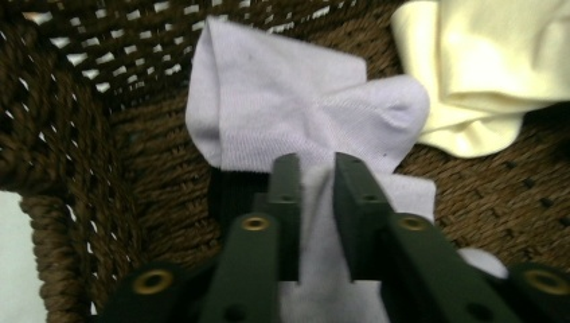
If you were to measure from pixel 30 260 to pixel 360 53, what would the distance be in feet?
0.720

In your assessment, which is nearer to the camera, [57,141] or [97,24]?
[57,141]

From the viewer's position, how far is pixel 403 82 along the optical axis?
0.363 ft

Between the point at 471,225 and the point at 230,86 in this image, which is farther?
the point at 471,225

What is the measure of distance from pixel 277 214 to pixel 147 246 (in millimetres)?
99

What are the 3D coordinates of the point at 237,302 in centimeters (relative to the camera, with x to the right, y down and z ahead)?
(-0.8, 2.4, 4.9)

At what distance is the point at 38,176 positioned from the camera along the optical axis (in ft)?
0.285

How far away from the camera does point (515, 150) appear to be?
152 millimetres

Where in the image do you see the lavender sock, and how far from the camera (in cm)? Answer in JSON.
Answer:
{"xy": [282, 101], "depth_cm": 11.4}

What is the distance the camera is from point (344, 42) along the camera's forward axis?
185mm

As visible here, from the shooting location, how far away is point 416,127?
0.115 meters

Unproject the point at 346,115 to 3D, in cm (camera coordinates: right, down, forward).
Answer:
(2.3, -1.7, 10.9)

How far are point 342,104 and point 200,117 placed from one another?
5.7 cm

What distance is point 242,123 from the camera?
10.9 centimetres

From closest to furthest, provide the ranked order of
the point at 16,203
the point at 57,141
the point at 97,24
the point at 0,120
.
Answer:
1. the point at 0,120
2. the point at 57,141
3. the point at 97,24
4. the point at 16,203

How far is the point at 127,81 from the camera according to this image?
169 millimetres

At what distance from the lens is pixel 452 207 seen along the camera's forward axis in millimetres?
144

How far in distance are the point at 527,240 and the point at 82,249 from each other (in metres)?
0.184

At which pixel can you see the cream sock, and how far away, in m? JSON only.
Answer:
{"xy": [484, 61], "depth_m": 0.145}
